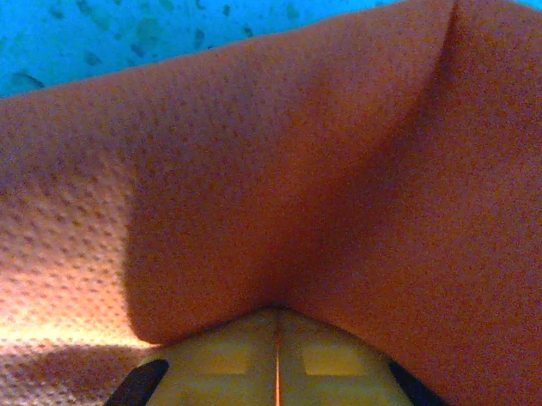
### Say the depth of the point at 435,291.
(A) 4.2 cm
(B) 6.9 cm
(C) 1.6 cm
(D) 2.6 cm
(B)

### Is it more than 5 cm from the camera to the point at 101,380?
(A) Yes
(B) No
(A)

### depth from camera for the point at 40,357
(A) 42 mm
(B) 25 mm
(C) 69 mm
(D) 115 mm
(C)

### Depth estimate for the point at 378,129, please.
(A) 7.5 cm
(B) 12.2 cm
(A)

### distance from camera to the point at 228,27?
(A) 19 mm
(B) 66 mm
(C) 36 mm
(B)

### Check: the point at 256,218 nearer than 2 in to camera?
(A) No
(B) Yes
(A)

